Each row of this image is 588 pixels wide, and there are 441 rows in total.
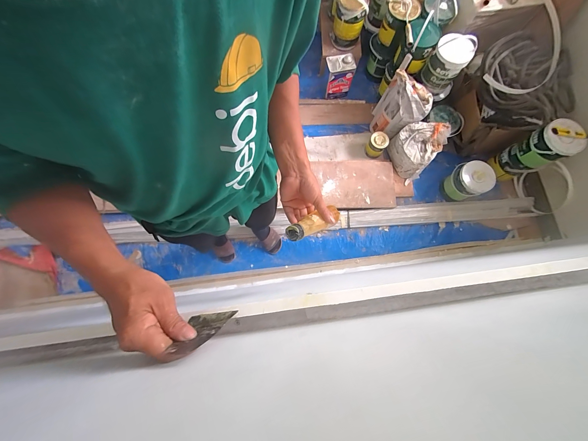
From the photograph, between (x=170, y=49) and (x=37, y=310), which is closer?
(x=170, y=49)

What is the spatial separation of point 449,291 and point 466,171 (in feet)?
3.785

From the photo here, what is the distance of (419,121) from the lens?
1391 mm

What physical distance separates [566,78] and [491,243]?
815 mm

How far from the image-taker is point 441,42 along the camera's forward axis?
1249mm

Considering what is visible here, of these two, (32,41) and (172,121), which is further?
(172,121)

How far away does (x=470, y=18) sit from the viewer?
121.1 cm

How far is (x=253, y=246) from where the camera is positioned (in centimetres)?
144.7

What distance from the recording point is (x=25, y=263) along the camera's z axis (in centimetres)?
144.7

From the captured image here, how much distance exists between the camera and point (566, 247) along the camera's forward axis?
1.210 m

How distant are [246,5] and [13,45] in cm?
16.3

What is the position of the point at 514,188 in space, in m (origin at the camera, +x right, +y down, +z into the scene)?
(1.269, -0.185, 1.435)

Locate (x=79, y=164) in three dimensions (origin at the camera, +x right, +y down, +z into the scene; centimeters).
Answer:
(-22.5, -5.9, 26.3)

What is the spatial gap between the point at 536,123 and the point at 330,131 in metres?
1.030

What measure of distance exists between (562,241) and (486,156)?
0.583 m

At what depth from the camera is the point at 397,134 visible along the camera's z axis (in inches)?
56.73

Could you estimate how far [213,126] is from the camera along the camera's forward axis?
30.2 cm

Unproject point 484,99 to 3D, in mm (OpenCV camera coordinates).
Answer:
(982, -625, 1284)

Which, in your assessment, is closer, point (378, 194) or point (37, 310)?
point (378, 194)

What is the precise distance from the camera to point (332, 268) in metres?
1.419

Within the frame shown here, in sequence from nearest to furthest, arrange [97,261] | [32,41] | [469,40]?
[32,41] < [97,261] < [469,40]

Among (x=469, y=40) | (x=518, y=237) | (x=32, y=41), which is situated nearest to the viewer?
(x=32, y=41)

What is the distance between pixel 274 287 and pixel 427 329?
0.959m
